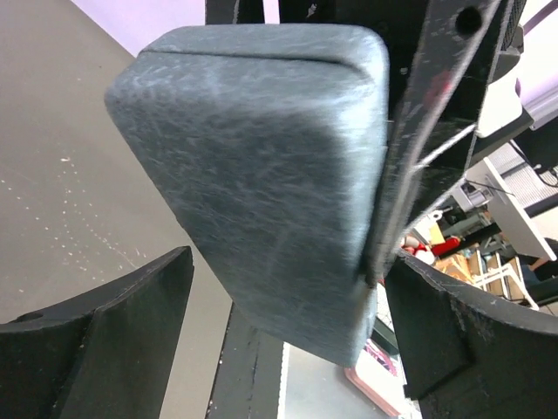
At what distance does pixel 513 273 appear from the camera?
2934 millimetres

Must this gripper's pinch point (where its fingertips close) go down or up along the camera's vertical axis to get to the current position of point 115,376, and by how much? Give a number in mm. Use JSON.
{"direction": "down", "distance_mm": 22}

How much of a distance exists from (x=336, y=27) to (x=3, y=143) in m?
0.477

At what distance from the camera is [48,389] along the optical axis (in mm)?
63

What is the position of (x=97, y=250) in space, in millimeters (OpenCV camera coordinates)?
(-232, 51, 422)

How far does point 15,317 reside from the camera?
328 mm

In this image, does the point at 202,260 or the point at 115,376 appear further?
the point at 202,260

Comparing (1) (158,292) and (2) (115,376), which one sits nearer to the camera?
(2) (115,376)

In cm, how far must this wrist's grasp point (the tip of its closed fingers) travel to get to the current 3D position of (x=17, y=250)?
35.2

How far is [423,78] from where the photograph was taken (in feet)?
0.327

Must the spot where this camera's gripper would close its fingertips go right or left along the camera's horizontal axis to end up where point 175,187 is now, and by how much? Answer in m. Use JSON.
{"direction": "left", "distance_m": 0.035}

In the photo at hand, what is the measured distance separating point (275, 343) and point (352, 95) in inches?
21.75

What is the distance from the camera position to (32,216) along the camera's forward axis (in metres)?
0.386

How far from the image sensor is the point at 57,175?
434 millimetres

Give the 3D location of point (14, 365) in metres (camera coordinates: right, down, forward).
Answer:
(-0.043, 0.025, 0.054)

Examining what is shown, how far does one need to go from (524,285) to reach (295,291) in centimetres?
379.5

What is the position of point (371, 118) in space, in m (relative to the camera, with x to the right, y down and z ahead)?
(0.019, -0.019, 0.072)

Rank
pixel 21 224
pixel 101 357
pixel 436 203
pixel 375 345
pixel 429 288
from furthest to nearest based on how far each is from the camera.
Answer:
pixel 375 345 → pixel 21 224 → pixel 436 203 → pixel 429 288 → pixel 101 357

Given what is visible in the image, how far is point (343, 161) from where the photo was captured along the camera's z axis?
0.073 m

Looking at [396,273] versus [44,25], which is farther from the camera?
[44,25]

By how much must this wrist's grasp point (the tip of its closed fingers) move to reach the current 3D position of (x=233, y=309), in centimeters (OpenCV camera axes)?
(-8.0, 13.8, 38.8)

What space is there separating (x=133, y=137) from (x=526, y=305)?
3.506 metres

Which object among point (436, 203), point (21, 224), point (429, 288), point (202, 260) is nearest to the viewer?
point (429, 288)

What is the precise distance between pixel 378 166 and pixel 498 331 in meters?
0.046

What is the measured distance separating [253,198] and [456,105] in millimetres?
89

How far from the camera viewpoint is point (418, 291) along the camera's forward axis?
10.6 cm

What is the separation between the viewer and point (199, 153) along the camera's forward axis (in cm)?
8.8
